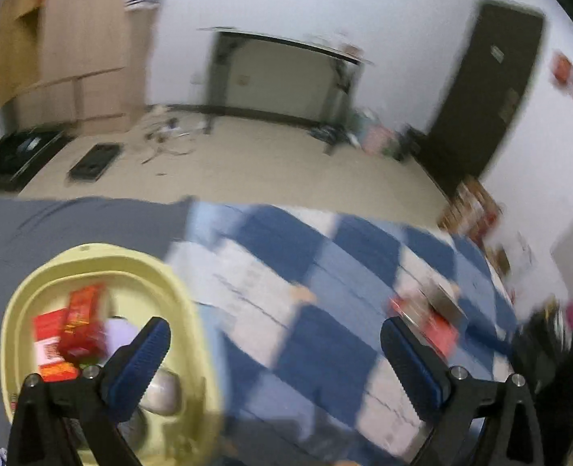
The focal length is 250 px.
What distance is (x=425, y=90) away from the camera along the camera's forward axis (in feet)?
5.969

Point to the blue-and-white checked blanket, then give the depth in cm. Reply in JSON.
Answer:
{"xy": [318, 338], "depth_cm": 28.2}

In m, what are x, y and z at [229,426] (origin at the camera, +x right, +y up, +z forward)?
(-0.054, -0.189, 0.190)

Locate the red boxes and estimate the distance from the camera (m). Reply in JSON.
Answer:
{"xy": [83, 325], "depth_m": 0.175}

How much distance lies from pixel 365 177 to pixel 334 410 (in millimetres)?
1668

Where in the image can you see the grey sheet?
[54, 224]

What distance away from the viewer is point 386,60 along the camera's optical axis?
164.4 centimetres

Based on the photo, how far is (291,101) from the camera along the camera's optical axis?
1.928 m

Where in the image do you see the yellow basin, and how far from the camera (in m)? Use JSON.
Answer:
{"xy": [189, 307], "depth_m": 0.239}

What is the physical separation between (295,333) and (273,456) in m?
0.148

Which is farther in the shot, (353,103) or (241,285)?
(353,103)

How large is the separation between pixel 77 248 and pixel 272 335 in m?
0.269

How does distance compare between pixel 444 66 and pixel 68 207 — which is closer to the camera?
pixel 68 207

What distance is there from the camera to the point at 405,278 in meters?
0.363

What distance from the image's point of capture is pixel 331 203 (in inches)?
54.64

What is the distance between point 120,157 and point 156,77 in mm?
869

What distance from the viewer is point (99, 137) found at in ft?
4.321

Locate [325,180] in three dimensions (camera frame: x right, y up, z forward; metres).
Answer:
(0.241, 0.321, 1.529)

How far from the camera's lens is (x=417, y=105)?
76.50 inches

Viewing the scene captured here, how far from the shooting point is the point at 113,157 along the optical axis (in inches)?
45.55

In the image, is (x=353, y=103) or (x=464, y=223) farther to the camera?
(x=353, y=103)
